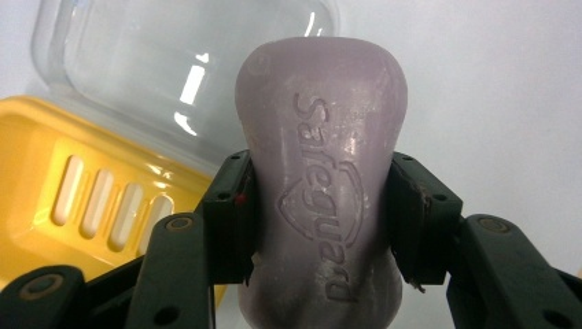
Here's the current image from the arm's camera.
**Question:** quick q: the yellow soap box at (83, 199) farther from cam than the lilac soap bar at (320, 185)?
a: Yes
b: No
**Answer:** a: Yes

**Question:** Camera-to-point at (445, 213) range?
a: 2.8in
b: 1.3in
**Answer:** a: 2.8in

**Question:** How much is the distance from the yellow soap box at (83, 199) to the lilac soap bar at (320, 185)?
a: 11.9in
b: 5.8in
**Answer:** b: 5.8in

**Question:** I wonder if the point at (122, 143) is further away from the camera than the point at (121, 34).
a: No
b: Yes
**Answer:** a: No

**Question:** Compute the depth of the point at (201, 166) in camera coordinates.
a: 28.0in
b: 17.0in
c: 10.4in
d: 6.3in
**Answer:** d: 6.3in

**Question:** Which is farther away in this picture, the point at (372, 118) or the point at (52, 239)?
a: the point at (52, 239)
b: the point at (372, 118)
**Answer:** a: the point at (52, 239)

